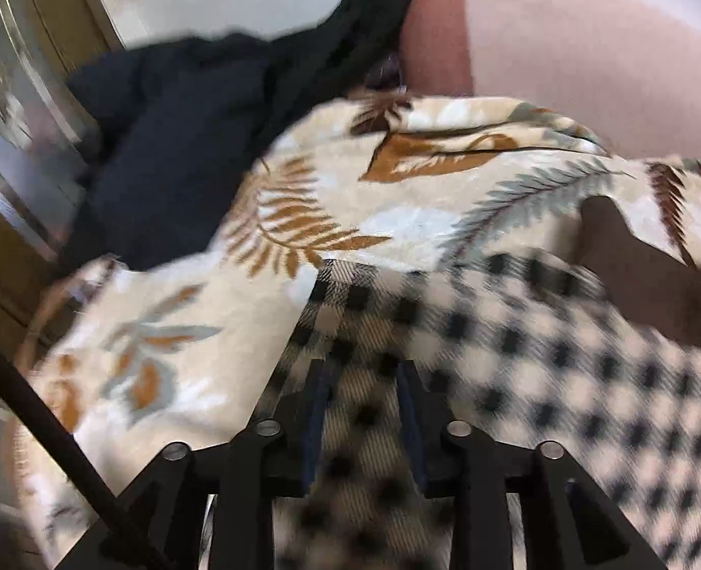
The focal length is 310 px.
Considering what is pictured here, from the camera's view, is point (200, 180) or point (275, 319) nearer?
point (275, 319)

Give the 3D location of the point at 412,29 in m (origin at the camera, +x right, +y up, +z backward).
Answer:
(0.073, 0.316, -0.283)

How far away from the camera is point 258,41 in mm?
304

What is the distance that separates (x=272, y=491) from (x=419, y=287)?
0.12 metres

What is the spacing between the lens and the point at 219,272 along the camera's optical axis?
25.1cm

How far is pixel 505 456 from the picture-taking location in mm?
64

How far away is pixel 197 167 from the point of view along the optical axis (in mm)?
261

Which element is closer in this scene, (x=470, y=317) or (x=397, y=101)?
(x=470, y=317)

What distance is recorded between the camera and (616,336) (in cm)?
11.0

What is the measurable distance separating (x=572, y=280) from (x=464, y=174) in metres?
0.16

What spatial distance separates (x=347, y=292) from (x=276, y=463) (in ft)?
0.36

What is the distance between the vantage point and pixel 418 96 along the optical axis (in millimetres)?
286

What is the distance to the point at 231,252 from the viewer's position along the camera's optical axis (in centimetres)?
26.0

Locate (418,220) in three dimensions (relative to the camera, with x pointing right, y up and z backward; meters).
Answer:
(0.053, 0.051, -0.240)

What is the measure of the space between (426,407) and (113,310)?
35.6 centimetres

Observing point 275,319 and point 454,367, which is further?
point 275,319

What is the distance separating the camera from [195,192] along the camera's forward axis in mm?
266

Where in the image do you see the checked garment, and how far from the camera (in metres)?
(518,369), 0.124 metres
